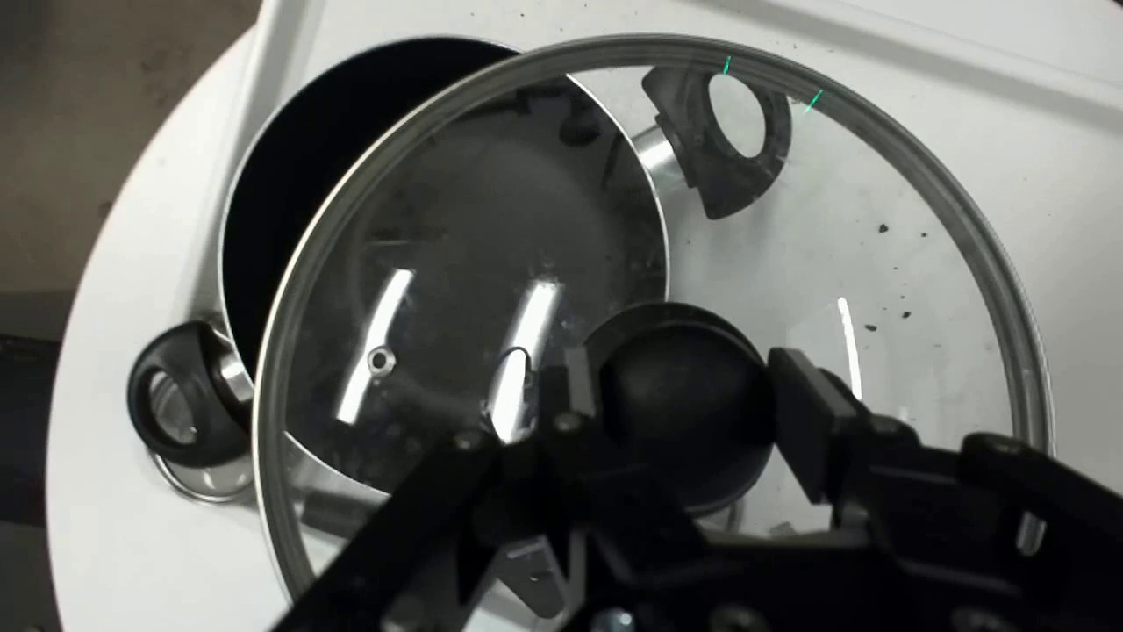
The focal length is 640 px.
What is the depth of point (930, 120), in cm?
40.3
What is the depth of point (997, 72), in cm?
37.5
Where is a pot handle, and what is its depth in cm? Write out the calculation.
Position in the image: (177, 358)
Edge pixels: (166, 331), (202, 467)
Size in pixels = √((202 - 166)² + (467 - 331)²) = 141 px
Actual size ≈ 8.0 cm
Distance = focal length · actual size / size in pixels = 640 · 8.0 / 141 = 36.3 cm
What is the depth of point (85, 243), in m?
1.278
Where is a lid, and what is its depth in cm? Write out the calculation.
Position in the image: (477, 218)
Edge pixels: (263, 351), (979, 212)
Size in pixels = √((979 - 263)² + (351 - 212)²) = 729 px
Actual size ≈ 24.3 cm
Distance = focal length · actual size / size in pixels = 640 · 24.3 / 729 = 21.3 cm
